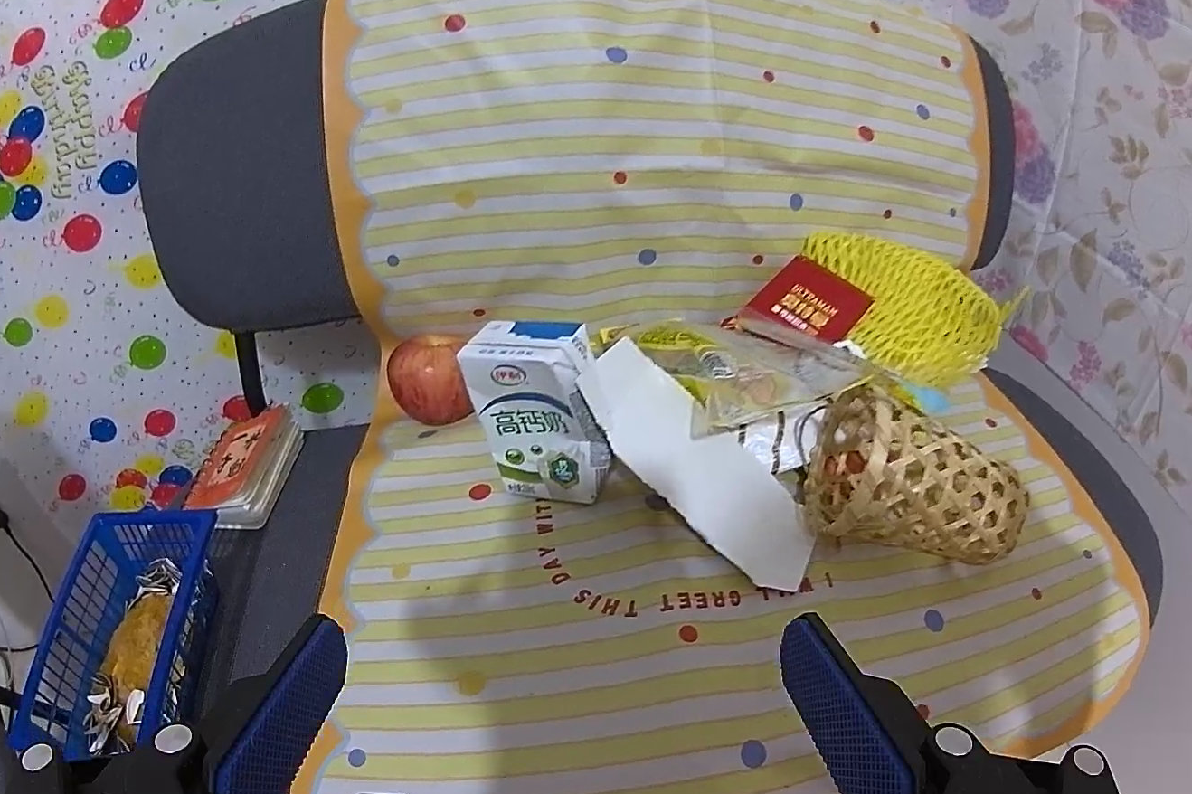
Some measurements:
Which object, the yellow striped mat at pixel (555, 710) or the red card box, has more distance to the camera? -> red card box
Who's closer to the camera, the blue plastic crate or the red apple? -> blue plastic crate
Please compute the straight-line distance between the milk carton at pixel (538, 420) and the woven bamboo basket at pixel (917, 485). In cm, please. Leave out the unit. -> 21.5
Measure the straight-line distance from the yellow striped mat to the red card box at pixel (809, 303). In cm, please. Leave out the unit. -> 33.3
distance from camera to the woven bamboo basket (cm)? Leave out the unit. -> 25.0
